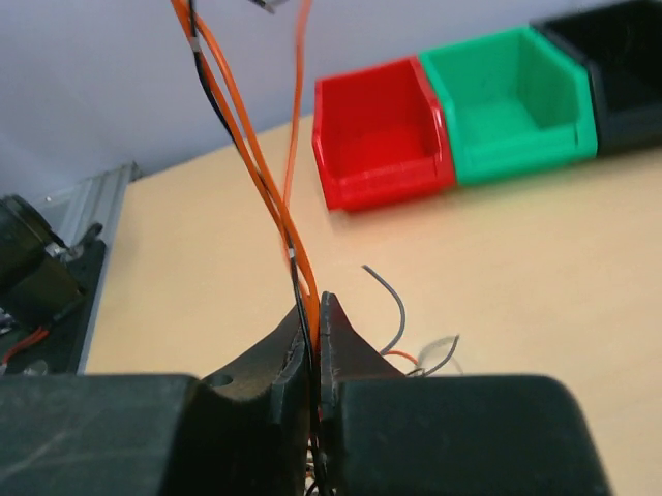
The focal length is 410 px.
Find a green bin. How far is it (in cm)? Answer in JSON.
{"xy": [513, 95], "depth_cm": 47.8}
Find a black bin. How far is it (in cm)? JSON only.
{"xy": [614, 40], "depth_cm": 44.3}
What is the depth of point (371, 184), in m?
0.378
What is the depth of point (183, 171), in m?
0.580
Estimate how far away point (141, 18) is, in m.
0.519
